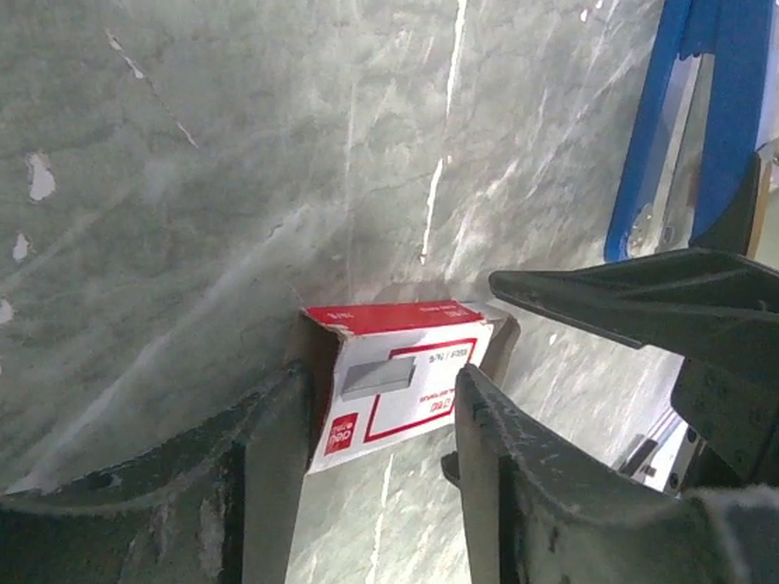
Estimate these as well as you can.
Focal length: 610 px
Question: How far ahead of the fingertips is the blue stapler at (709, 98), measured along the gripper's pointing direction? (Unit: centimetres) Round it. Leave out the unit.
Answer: 14

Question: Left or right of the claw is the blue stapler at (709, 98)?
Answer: right

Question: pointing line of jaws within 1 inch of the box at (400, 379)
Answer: Yes

